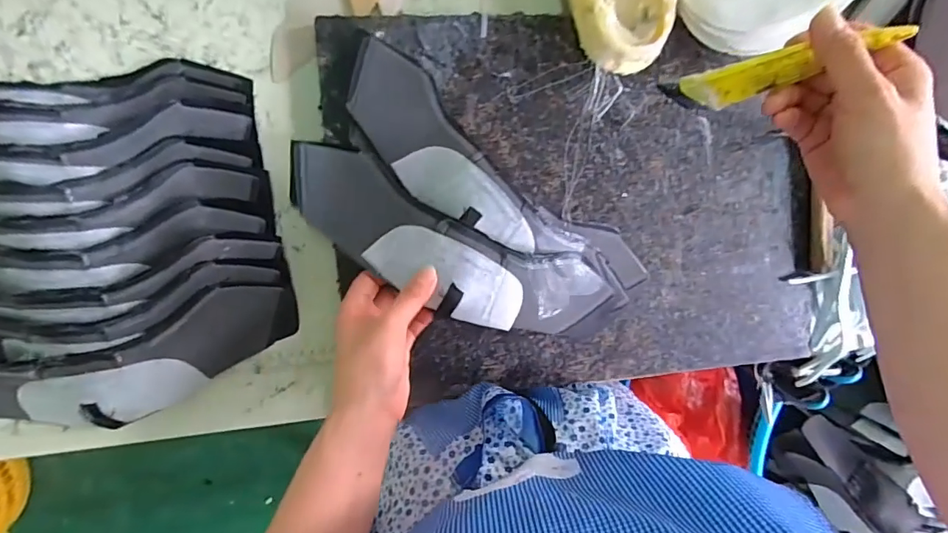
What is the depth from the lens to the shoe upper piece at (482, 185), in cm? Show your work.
Edges: (357, 56), (632, 288)
True span across the line of sight ≈ 32.0 cm
Span in the image = √((632 − 357)² + (288 − 56)²) = 360 px
Focal length ≈ 490 px
Distance from the camera = focal length × true span / span in the image = 490 × 32.0 / 360 = 43.6 cm
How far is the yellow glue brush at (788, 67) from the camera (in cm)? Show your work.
Edges: (675, 100), (919, 29)
True span across the line of sight ≈ 17.1 cm
Span in the image = √((919 − 675)² + (100 − 29)²) = 254 px
Distance from the camera = focal length × true span / span in the image = 490 × 17.1 / 254 = 33.0 cm
